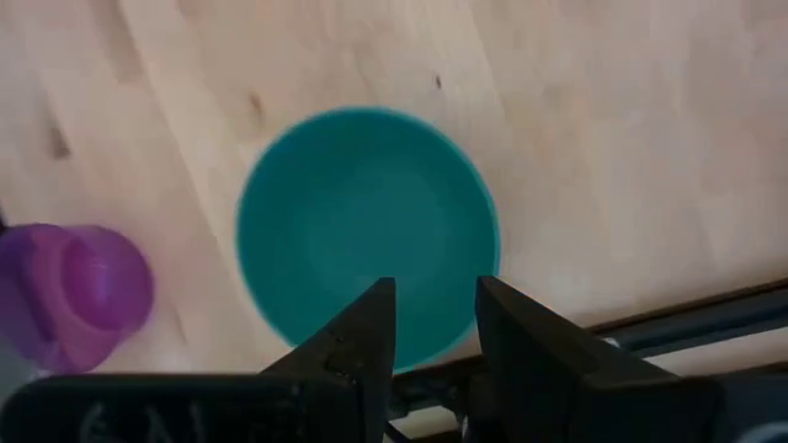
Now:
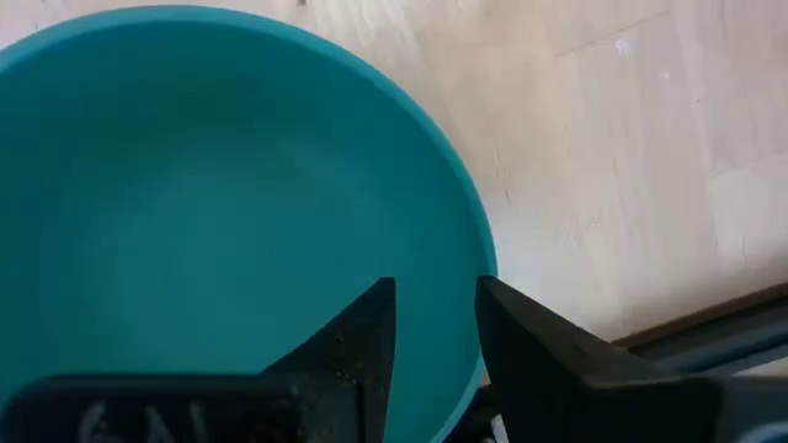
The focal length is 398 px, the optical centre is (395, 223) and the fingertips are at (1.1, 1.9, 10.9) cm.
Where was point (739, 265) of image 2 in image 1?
[730, 270]
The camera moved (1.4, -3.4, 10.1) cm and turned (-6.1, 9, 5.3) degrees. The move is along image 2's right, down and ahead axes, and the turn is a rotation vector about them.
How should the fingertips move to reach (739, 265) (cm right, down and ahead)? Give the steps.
Match in image 1: (730, 270)
Lens distortion: small
Corrected for the turn = (730, 270) rotated by (6.1, -9, -5.3) degrees = (635, 200)
Shift in x = 635 − 739 = -104 px
Pixels from centre = 635 − 395 = 240 px
Depth = (focal length × move right − pixels from centre × move ahead) ÷ shift = (398 × 1.4 − 240 × 10.1) ÷ (-104) = (557.2 − 2424) ÷ (-104) = -1866.8 ÷ (-104) = 17.9 cm
Right of the camera ≈ 15.7 cm
Down from the camera ≈ 1.9 cm
From the fingertips = (right, down, depth) − fingertips = (15.7, 1.9, 17.9) − (1.1, 1.9, 10.9) = (14.6, 0.0, 7.0) cm
Would the fingertips close on that exact spot? no
